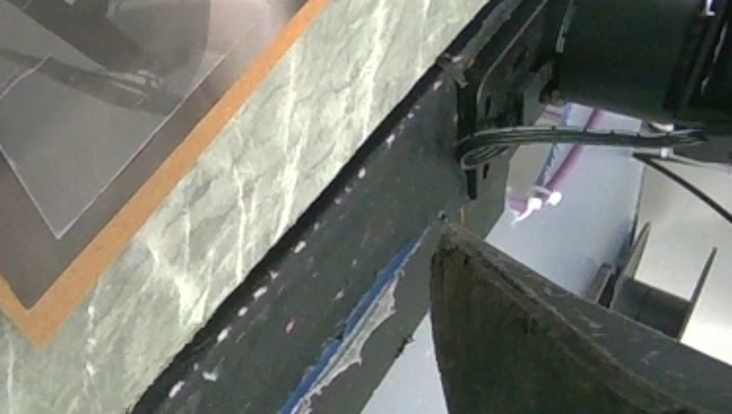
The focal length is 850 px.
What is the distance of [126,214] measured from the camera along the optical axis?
0.189 m

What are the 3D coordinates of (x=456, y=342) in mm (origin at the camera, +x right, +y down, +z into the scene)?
(13, 20, 136)

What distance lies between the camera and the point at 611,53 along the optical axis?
405mm

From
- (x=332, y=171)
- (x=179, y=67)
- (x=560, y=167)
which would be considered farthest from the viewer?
(x=560, y=167)

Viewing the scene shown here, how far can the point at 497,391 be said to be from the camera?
0.119 metres

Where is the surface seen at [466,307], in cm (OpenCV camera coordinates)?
(1.4, 1.5, 13.1)

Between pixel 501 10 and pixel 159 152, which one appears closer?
pixel 159 152

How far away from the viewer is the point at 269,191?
0.837ft

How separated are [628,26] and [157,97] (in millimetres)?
275

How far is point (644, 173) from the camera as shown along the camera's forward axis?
853 mm

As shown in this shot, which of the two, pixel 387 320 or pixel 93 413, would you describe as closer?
pixel 93 413

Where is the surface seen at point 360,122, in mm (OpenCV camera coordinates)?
(-3, -29, 294)

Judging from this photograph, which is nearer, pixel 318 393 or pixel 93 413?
pixel 93 413

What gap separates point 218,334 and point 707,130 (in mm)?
237

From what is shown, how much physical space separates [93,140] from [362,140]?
0.139 meters

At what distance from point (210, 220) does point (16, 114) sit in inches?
3.32

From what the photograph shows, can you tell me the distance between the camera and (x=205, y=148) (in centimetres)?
21.0

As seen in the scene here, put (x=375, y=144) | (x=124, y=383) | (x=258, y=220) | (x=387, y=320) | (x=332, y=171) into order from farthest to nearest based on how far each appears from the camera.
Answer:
(x=387, y=320), (x=375, y=144), (x=332, y=171), (x=258, y=220), (x=124, y=383)

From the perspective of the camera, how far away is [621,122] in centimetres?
51.5

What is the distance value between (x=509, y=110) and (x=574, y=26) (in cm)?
5.4

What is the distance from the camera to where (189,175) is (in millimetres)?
217

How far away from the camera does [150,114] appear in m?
0.189

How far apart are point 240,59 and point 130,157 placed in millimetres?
44
